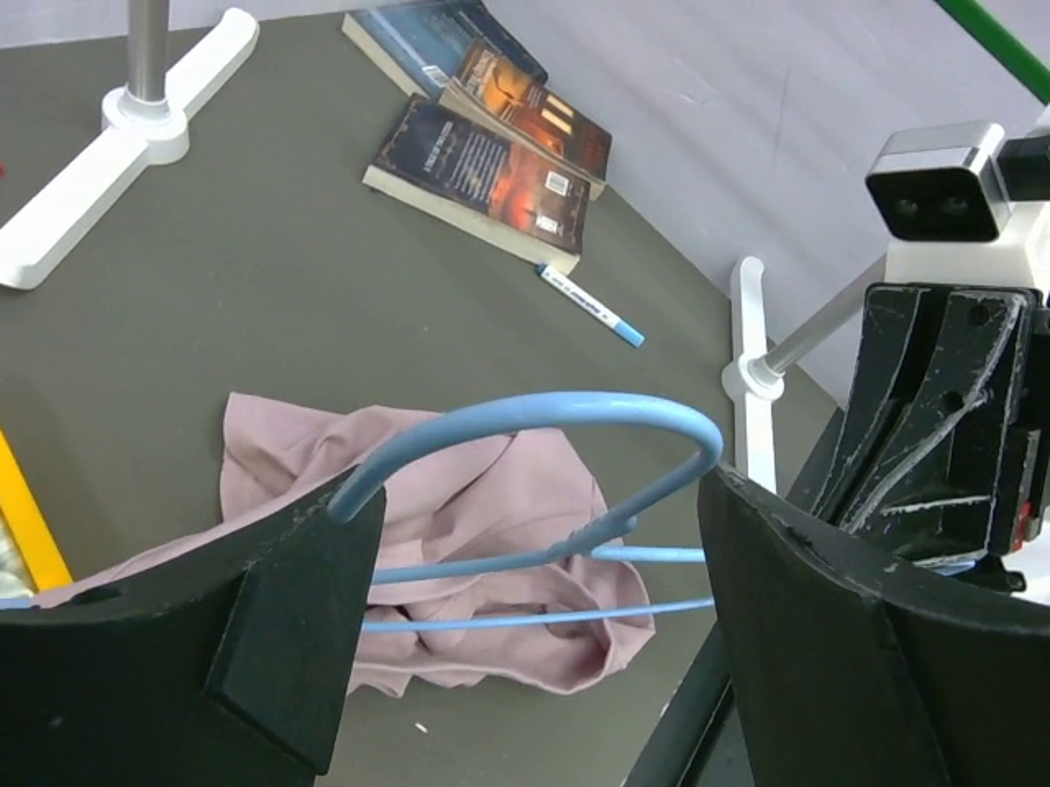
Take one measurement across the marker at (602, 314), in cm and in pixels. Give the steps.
Real span: about 12.3 cm
Edges: (537, 265), (640, 342)
Apparent span = sqrt((640 - 537)^2 + (342 - 265)^2) = 129 px
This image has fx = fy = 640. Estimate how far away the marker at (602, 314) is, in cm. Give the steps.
Depth = focal length * real span / apparent span = 640 * 12.3 / 129 = 61.0 cm
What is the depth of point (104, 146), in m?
0.461
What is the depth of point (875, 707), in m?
0.069
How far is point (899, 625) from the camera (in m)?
0.064
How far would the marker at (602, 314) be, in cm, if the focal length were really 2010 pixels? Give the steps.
Depth = focal length * real span / apparent span = 2010 * 12.3 / 129 = 191.7 cm
